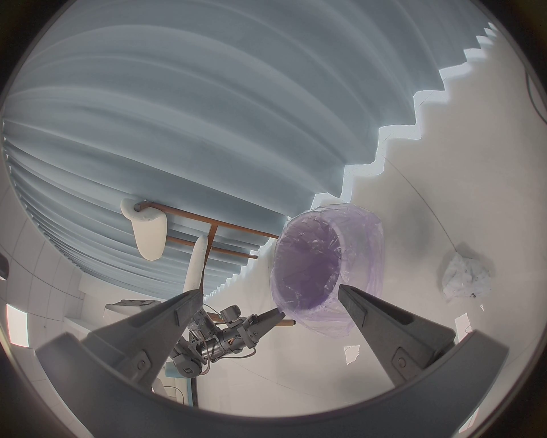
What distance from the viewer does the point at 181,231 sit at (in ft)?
2.394

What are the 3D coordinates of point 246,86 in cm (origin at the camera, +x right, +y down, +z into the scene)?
(-6.7, -32.9, 28.7)

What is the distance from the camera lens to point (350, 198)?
0.531m

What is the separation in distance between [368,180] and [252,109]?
1.501 ft

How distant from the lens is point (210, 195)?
58.0cm

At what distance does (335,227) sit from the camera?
27.3 centimetres

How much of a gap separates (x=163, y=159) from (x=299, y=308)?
22.02 inches

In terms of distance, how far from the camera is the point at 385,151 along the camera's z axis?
0.432 meters

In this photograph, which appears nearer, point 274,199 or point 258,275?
point 274,199

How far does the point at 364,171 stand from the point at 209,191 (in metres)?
0.623

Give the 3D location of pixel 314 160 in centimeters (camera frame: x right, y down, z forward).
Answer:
(13.8, -19.7, 46.3)

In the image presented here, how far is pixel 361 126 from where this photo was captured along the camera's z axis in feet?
1.219

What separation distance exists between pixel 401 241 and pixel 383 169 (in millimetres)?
262

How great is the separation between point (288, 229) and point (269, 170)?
0.251 meters

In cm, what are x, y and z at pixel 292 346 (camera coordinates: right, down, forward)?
(8.4, 54.5, 51.4)

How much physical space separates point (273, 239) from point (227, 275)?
0.628 meters

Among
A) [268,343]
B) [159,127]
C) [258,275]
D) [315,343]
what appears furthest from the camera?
[258,275]

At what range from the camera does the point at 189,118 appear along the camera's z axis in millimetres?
284

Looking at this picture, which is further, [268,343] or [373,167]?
[268,343]

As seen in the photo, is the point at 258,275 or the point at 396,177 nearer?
the point at 396,177

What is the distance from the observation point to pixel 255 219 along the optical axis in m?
0.683

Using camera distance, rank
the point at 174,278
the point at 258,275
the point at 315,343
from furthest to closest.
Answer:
1. the point at 174,278
2. the point at 258,275
3. the point at 315,343

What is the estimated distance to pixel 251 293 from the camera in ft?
3.145
